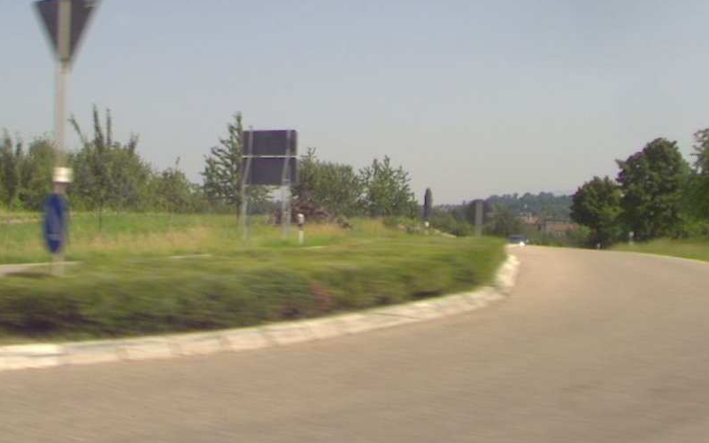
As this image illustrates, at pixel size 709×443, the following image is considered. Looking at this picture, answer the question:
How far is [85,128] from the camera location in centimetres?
3236

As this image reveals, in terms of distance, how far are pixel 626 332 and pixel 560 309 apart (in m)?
1.73

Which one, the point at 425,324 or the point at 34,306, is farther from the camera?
the point at 425,324

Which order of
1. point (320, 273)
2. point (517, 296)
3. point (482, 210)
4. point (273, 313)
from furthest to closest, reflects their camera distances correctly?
point (482, 210), point (517, 296), point (320, 273), point (273, 313)

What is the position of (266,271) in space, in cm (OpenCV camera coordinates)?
(-95, 52, 932)

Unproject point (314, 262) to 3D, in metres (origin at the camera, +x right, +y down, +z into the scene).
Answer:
(-0.48, 0.44, 10.06)

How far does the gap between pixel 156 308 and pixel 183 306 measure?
297 mm

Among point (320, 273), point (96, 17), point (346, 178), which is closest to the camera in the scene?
point (96, 17)

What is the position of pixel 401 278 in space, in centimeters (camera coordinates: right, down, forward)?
(50, 63, 1027)

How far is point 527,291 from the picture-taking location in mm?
13660

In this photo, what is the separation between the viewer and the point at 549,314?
11.2 metres

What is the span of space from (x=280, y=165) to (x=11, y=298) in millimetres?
21157

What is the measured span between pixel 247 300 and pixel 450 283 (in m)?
3.84

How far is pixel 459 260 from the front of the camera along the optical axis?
1241 cm

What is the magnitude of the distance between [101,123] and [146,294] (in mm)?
26732

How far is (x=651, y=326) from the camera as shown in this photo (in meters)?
10.6

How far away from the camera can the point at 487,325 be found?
10004mm

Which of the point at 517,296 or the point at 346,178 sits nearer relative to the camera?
the point at 517,296

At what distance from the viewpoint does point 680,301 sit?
45.1 ft

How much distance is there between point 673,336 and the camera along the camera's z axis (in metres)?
9.79

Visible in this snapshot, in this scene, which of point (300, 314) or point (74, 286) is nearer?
point (74, 286)

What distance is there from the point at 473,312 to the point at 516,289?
122 inches

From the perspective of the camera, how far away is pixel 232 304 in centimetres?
821
